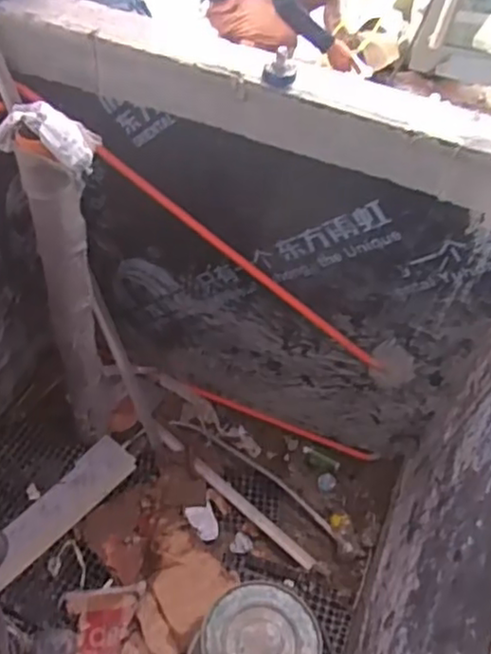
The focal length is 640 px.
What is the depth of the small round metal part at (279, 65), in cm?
121.2
